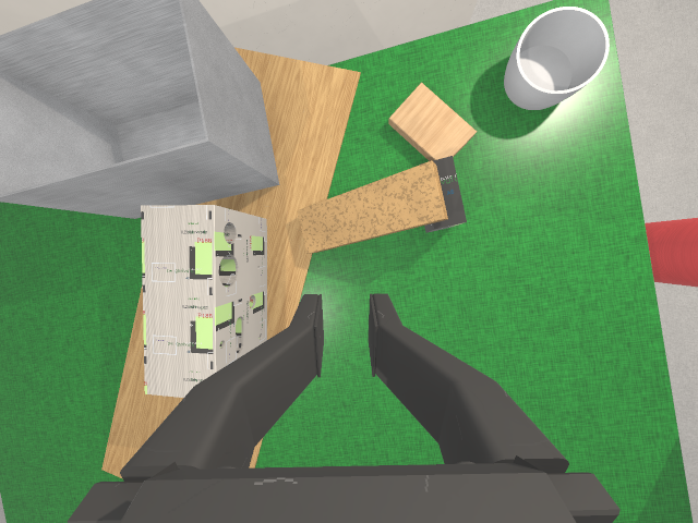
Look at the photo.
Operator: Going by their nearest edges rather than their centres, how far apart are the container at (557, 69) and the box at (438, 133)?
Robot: 2.0 inches
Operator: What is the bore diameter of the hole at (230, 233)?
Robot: 0.8 inches
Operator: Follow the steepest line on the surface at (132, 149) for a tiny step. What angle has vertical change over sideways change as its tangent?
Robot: 0 deg
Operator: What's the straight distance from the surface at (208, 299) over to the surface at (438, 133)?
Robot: 11.5 inches
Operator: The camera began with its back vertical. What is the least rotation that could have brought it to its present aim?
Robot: 82 deg
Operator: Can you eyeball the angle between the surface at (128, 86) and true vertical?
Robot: 0 deg
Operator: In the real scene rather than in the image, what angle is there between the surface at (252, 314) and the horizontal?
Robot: 90 deg
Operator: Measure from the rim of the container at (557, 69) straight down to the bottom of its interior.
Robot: 1.5 inches
